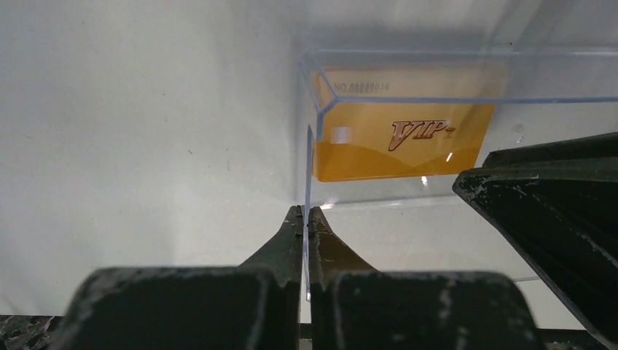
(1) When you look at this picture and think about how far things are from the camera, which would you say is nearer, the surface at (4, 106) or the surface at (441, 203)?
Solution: The surface at (4, 106).
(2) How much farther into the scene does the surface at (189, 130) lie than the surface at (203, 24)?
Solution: 24 mm.
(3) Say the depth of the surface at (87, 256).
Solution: 181 mm.
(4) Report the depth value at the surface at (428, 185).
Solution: 190 mm.
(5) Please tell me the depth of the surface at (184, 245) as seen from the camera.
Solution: 188 mm.
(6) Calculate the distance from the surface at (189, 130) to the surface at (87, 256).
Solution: 105 mm.
